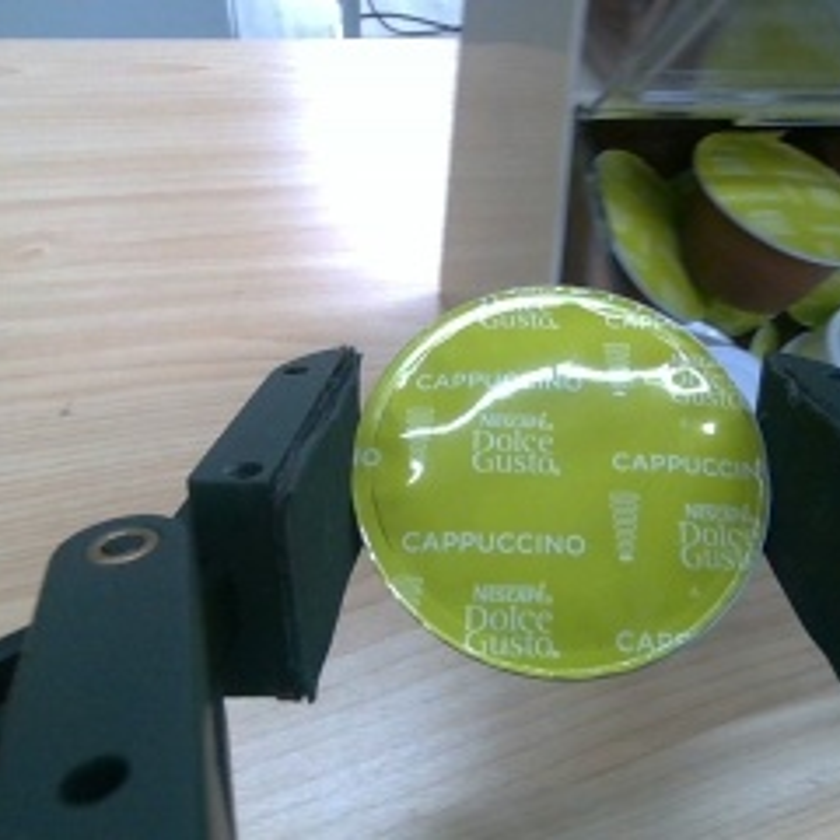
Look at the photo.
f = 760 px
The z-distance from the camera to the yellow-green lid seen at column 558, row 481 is 8.5 centimeters.
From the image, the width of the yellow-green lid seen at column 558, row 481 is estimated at 4.8 centimeters.
